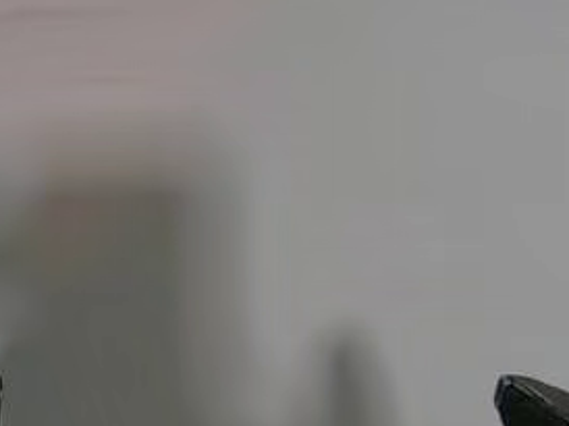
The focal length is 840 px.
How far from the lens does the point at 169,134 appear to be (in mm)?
230

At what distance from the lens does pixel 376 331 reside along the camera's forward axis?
221 mm

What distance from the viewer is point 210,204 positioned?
225mm

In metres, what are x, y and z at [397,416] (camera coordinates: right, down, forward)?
(0.029, 0.052, 0.216)

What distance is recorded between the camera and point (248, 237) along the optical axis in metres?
0.22

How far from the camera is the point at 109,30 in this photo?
23.8cm

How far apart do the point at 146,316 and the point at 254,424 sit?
3.9 centimetres

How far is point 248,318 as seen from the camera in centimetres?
21.8

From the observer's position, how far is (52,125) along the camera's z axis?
22.8cm

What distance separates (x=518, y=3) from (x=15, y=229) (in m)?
0.15

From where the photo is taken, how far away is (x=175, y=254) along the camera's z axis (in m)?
0.22

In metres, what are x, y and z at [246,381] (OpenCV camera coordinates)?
(-0.010, 0.043, 0.214)

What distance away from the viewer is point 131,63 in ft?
0.77

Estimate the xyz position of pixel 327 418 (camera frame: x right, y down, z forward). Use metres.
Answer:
(0.011, 0.053, 0.214)

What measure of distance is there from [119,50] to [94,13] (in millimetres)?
14

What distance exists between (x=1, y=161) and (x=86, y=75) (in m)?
0.03
